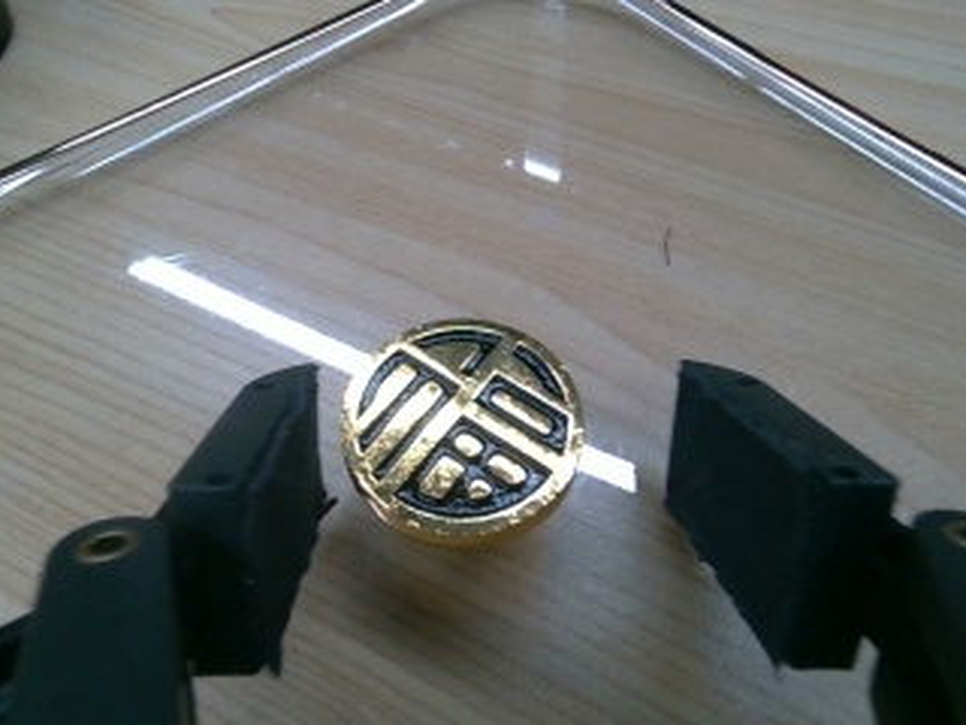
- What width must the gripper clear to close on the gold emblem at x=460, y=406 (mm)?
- 32 mm
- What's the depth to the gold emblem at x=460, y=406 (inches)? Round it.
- 4 in
